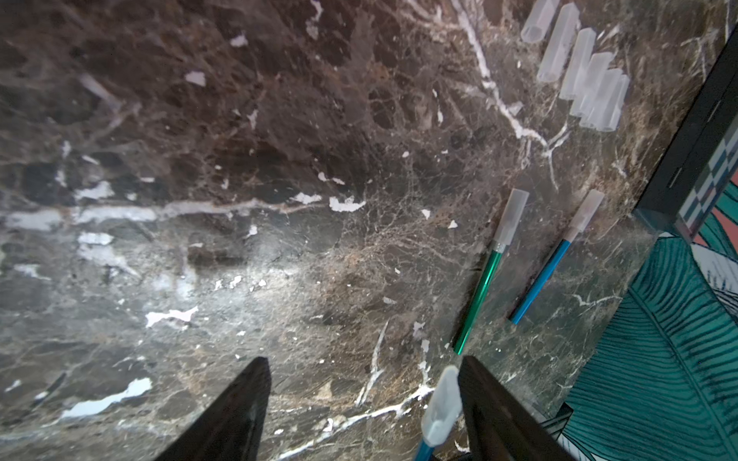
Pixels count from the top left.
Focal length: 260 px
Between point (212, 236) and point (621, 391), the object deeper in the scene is point (621, 391).
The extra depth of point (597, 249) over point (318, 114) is 20 centimetres.
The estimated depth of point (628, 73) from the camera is 23 centimetres.
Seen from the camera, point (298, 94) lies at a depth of 11 centimetres.
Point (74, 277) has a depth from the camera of 10 centimetres.
